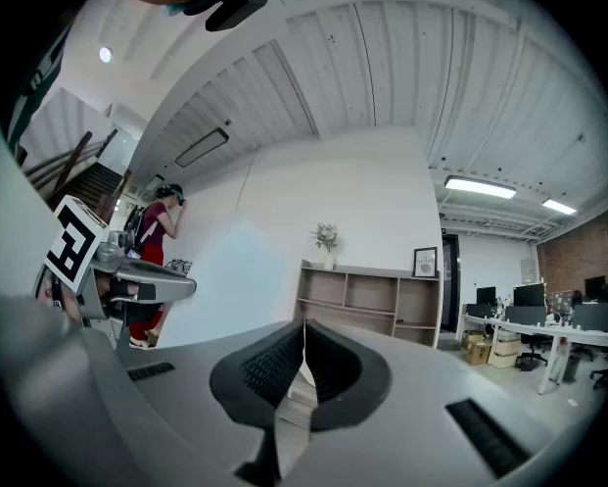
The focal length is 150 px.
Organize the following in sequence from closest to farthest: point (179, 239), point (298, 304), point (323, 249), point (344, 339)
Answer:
point (344, 339) < point (298, 304) < point (323, 249) < point (179, 239)

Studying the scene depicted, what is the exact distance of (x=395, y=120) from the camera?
4.140 ft

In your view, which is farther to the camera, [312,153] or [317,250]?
[312,153]

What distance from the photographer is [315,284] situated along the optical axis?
1.096 m

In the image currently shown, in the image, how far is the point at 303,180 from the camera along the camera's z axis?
146.6 cm

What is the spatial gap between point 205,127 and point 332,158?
6.394 feet

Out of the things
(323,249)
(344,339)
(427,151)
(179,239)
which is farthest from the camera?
(179,239)

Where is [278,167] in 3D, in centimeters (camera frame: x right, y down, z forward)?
(-31.1, -93.3, 168.3)

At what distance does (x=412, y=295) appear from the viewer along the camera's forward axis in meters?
0.826

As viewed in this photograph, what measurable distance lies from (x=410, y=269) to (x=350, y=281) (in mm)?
428

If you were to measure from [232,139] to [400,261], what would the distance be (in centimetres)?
265.0

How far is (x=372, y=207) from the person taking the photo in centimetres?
111.5

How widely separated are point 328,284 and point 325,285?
0.024m

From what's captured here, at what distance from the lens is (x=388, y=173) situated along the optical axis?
114.8cm

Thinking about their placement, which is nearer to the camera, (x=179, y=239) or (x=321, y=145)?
(x=321, y=145)

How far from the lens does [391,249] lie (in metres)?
0.973

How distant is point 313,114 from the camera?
1.241 metres

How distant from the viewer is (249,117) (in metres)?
1.516

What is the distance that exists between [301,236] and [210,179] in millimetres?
2284

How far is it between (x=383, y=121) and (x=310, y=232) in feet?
5.242

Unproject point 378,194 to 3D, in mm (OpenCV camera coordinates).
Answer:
(617, -408, 1125)

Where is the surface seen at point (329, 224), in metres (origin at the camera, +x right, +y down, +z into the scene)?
(0.189, -0.138, 1.087)

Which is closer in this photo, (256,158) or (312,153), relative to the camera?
(312,153)
